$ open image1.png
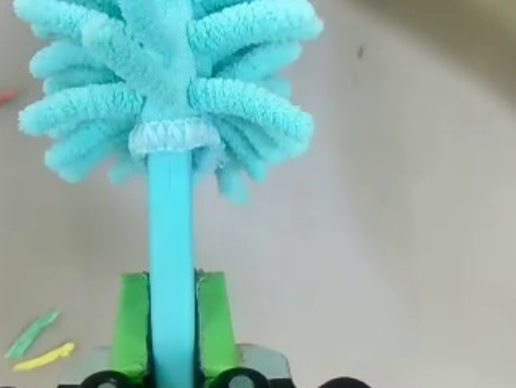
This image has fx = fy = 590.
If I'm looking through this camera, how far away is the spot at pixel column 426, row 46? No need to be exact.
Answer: 31 cm
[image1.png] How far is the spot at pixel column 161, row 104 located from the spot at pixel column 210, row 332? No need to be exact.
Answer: 5 cm
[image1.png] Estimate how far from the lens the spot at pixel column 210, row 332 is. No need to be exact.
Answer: 12 cm
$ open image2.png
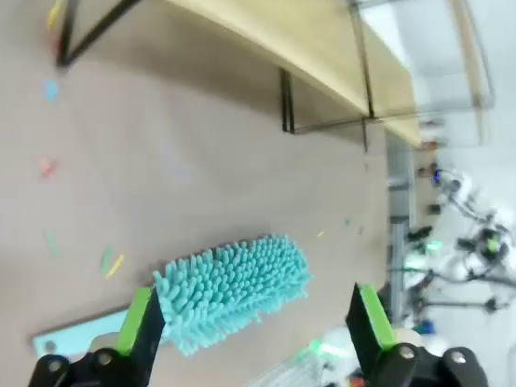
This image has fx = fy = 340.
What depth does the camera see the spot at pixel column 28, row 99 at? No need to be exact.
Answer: 26 cm
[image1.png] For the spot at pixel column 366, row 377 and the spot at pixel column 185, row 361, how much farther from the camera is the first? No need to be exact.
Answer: 19 cm
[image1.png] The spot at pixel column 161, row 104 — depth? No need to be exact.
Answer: 12 cm
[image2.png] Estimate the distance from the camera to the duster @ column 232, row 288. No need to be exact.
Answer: 40 cm
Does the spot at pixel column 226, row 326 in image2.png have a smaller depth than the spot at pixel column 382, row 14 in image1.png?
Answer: no
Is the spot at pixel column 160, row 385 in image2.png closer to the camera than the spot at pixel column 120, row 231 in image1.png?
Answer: no
